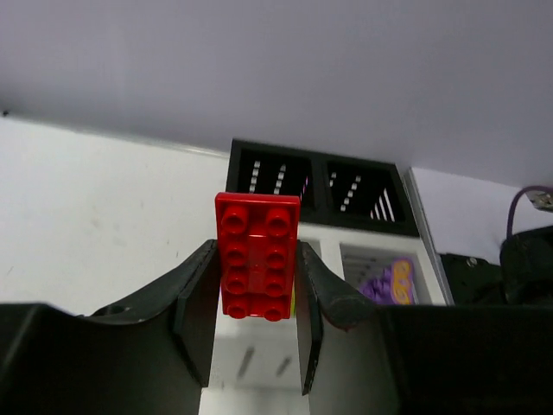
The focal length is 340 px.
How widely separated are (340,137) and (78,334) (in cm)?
56.3

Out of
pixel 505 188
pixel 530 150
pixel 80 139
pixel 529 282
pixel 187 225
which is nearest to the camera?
pixel 529 282

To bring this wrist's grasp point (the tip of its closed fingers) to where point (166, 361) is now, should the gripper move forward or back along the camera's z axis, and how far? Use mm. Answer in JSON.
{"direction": "back", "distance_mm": 78}

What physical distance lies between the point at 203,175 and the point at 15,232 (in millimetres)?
242

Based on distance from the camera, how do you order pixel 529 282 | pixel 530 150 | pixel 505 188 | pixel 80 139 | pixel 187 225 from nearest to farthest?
pixel 529 282
pixel 187 225
pixel 80 139
pixel 530 150
pixel 505 188

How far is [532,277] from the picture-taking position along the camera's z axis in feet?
1.037

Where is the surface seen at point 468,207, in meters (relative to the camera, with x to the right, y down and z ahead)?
(0.335, -0.006, 0.567)

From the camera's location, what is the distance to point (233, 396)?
0.320 metres

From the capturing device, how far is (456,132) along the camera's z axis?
552 mm

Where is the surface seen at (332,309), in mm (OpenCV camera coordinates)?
(14, 22, 75)

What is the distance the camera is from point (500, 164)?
595 mm

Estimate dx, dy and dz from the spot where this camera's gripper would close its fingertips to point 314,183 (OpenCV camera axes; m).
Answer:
(0.051, -0.044, 0.193)

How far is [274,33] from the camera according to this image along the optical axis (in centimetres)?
45.7

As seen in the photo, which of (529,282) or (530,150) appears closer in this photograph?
(529,282)

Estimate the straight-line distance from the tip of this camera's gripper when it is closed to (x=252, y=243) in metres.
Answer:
0.017

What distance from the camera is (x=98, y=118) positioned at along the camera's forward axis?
56.8 centimetres

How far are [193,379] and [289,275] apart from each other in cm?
5.8

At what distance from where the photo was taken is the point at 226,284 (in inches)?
5.48

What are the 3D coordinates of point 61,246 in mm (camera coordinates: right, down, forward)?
(-241, 42, 389)

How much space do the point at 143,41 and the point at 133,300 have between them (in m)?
0.492

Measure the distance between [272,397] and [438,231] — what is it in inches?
13.77

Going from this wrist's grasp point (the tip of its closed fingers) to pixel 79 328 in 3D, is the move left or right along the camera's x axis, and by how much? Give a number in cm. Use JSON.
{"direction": "left", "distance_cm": 1.9}

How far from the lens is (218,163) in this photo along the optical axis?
1.738ft

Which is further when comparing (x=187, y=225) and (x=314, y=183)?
(x=187, y=225)

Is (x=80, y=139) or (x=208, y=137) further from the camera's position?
(x=208, y=137)

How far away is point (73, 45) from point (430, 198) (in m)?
0.598

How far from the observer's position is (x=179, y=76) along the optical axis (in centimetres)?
50.7
